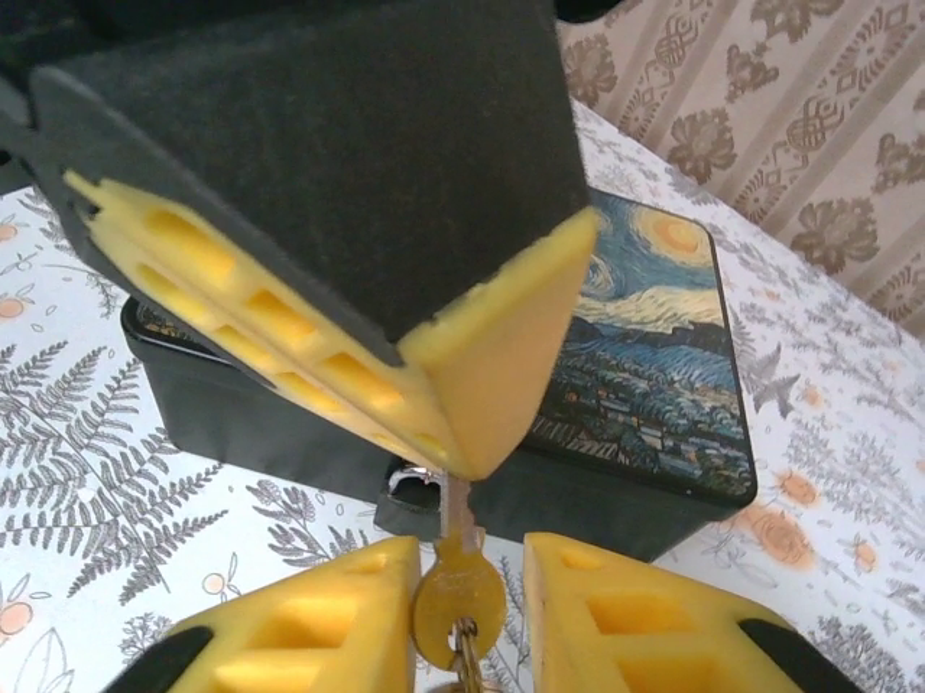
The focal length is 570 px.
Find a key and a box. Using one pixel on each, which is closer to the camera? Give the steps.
Key: pixel (464, 588), depth ≈ 8.1 cm
Box: pixel (633, 458), depth ≈ 20.7 cm
Compare the depths: 8.1 < 20.7
Closer to the camera: key
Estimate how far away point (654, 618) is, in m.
0.069
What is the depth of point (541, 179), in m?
0.068
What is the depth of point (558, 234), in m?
0.069
